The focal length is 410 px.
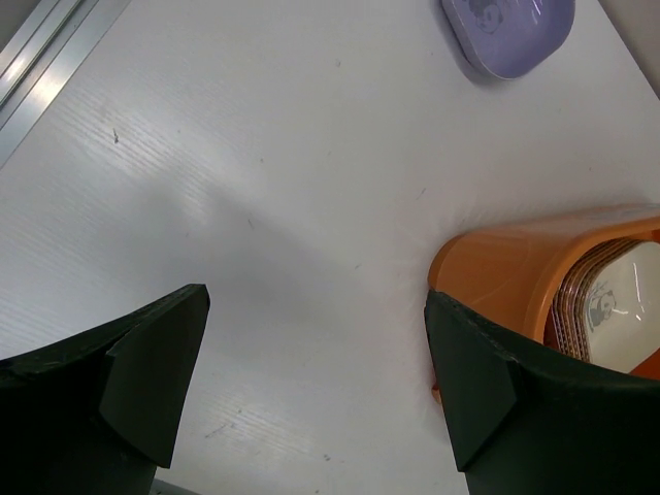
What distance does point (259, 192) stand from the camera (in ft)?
1.19

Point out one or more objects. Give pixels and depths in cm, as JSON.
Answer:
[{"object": "purple plate", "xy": [507, 31], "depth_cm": 42.6}]

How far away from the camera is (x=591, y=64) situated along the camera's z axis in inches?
18.99

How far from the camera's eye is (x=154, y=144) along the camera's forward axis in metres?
0.33

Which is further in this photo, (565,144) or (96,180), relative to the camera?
(565,144)

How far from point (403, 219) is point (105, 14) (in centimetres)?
30.9

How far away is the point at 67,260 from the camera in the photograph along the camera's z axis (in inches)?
12.44

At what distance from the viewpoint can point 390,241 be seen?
0.42 metres

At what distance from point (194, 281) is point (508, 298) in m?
0.26

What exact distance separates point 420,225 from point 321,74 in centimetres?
18.0

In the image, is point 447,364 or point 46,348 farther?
point 447,364

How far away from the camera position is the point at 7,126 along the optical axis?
0.29 m

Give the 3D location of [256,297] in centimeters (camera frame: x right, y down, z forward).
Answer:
(-6.9, 4.3, 37.7)

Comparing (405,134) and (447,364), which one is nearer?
(447,364)

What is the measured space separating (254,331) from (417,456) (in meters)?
0.27

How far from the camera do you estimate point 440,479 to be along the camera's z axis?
503 mm

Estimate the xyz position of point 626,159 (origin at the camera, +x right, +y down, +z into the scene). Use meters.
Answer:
(0.394, -0.122, 0.533)

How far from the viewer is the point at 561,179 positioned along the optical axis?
0.50m
